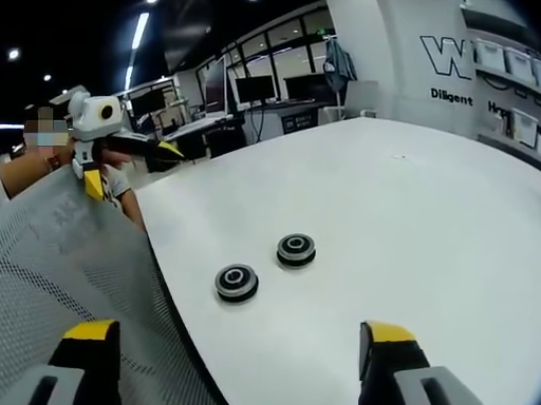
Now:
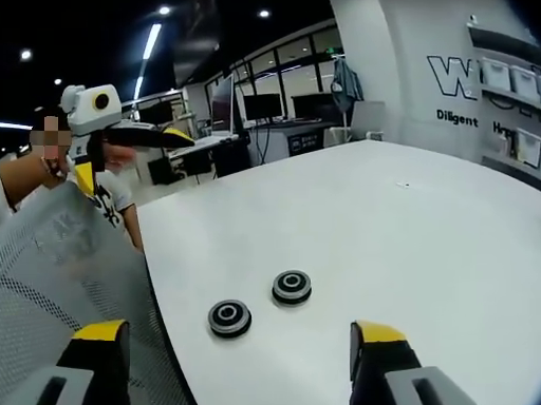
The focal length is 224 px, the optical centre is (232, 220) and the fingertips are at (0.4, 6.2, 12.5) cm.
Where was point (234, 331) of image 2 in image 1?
[241, 295]
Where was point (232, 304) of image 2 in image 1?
[239, 268]
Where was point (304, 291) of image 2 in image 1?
[308, 252]
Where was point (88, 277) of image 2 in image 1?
[89, 261]
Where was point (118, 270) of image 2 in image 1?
[120, 252]
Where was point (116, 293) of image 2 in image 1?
[119, 274]
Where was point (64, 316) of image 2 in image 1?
[67, 300]
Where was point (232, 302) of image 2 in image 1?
[239, 266]
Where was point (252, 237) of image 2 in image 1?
[252, 208]
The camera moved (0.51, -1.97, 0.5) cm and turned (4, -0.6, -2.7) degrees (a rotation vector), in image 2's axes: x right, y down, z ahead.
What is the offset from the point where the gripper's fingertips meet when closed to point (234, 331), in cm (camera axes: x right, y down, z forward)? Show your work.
In image 1: (241, 295)
Lens distortion: too large to triangulate
Depth ≈ 19.3 cm
Right of the camera ≈ 0.2 cm
Down from the camera ≈ 10.5 cm
Offset = (right, down, depth) - fingertips = (0.2, 10.5, 19.3) - (0.4, 6.2, 12.5) = (-0.2, 4.3, 6.8) cm
Between the fingers? no
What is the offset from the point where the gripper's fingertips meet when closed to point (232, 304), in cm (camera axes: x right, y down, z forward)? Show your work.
In image 1: (239, 268)
Lens distortion: too large to triangulate
Depth ≈ 22.0 cm
Right of the camera ≈ 0.0 cm
Down from the camera ≈ 8.7 cm
Offset = (right, down, depth) - fingertips = (0.0, 8.7, 22.0) - (0.4, 6.2, 12.5) = (-0.4, 2.5, 9.5) cm
Between the fingers? no
